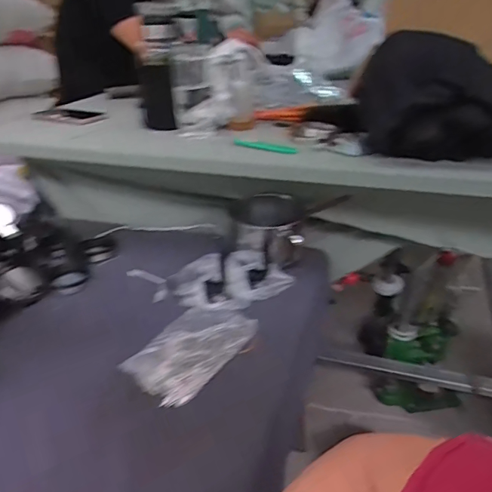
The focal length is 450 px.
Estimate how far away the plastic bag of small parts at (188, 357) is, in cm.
61.3
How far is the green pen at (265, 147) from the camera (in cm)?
75.0
